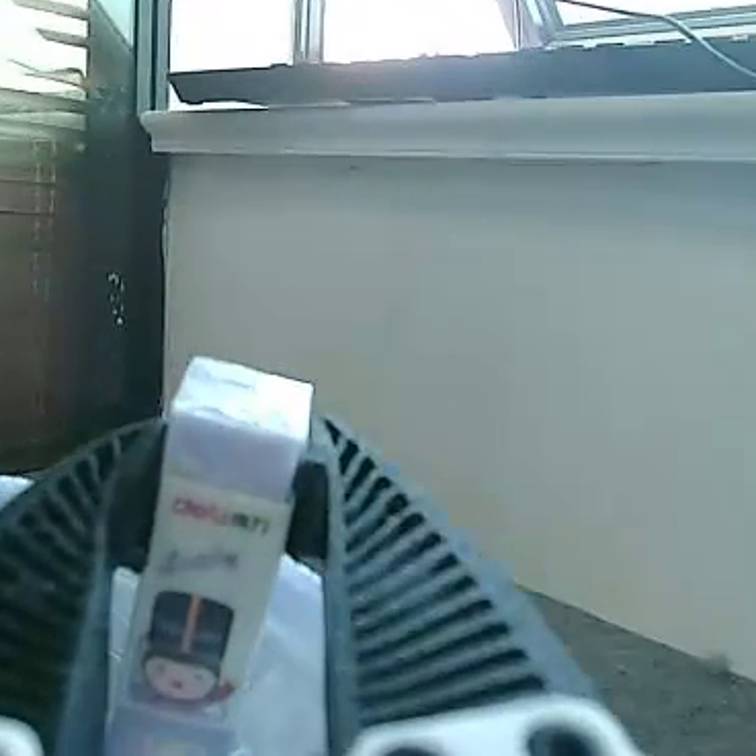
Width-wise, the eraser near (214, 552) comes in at 18 mm.
